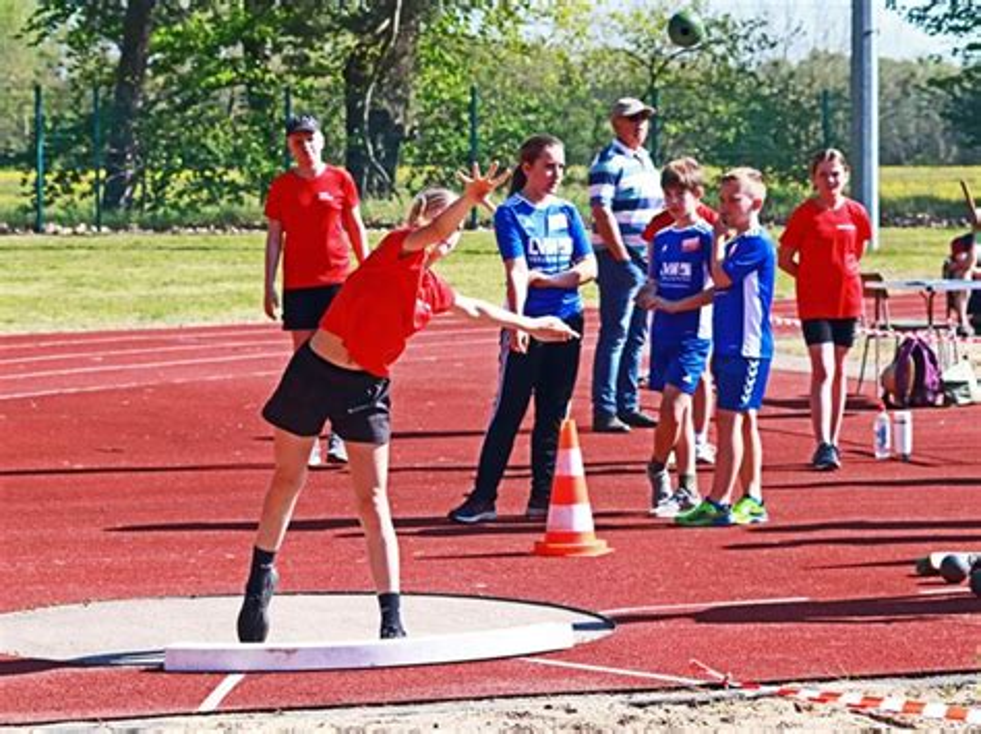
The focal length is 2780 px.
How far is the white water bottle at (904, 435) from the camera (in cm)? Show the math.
Edge pixels: (903, 410), (902, 460)
Actual span ≈ 30.9 cm
Apparent span = √((903 - 902)² + (460 - 410)²) = 50 px
Distance from the camera = focal length · actual span / apparent span = 2780 · 30.9 / 50 = 1718.0 cm
